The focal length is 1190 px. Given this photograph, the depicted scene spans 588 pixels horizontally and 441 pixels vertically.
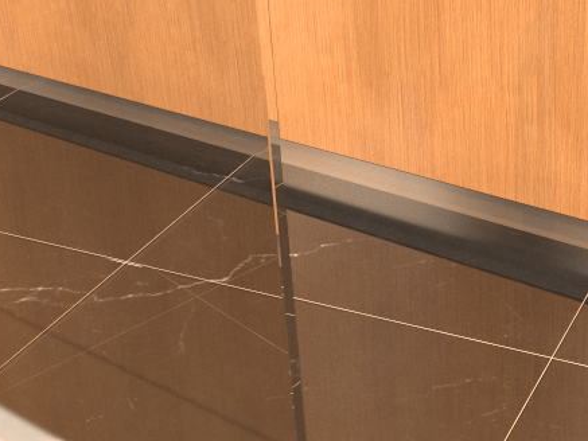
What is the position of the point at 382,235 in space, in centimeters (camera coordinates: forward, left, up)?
(284, -21, -3)

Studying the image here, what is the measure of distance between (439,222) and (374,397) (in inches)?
27.2

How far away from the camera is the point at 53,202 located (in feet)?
5.59

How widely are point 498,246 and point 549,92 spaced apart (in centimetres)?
40

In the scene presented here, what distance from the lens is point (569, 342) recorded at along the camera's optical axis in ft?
7.97

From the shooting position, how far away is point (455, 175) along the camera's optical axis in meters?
2.81

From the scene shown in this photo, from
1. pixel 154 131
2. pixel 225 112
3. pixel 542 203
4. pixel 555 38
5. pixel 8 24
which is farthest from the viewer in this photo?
pixel 542 203

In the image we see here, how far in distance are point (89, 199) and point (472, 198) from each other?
1419 millimetres

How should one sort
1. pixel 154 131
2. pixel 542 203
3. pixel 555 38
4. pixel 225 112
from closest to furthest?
pixel 225 112 → pixel 154 131 → pixel 555 38 → pixel 542 203

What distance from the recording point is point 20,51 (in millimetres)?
1601

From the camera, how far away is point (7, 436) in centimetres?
211

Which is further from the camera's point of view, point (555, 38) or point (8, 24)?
point (555, 38)

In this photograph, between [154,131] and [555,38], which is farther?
[555,38]

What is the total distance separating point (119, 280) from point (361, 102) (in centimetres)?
133

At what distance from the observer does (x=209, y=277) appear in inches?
60.8

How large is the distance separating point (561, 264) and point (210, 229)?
4.49 feet

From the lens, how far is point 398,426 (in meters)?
2.23

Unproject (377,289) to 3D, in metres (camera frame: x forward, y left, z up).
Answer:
(2.64, -0.18, -0.15)

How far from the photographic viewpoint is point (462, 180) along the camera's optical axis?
2.80 metres

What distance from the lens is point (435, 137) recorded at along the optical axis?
279cm

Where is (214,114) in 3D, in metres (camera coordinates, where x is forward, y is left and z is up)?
(1.41, 0.09, 0.13)

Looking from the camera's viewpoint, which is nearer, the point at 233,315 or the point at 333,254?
the point at 233,315

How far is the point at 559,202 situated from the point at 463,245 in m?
0.25
